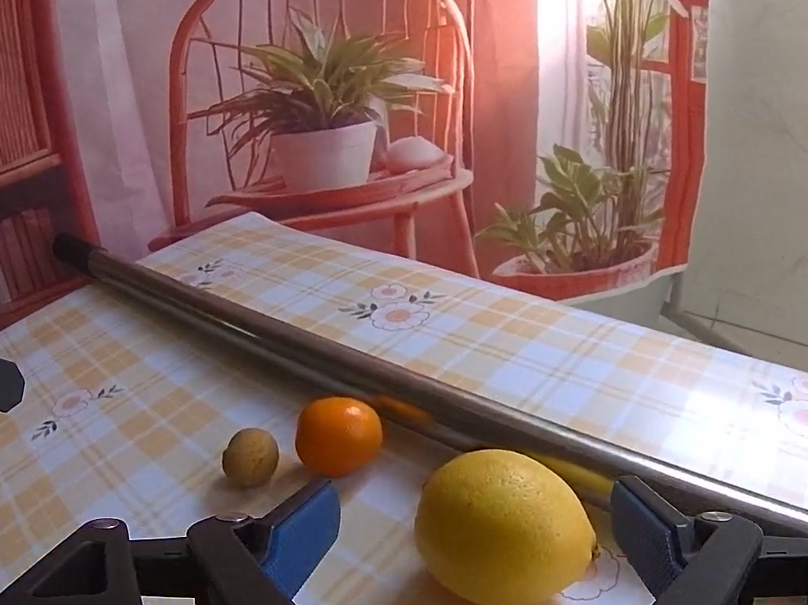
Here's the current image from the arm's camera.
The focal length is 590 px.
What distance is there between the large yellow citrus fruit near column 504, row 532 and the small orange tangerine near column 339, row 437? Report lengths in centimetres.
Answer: Looks like 9.9 centimetres.
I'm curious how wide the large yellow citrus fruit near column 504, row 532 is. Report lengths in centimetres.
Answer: 5.5 centimetres
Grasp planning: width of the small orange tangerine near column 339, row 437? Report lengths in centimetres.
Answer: It's about 3.9 centimetres across.
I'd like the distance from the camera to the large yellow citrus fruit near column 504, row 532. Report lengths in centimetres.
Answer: About 17.7 centimetres.
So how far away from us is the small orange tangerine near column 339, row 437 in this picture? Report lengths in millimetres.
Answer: Looks like 248 millimetres.
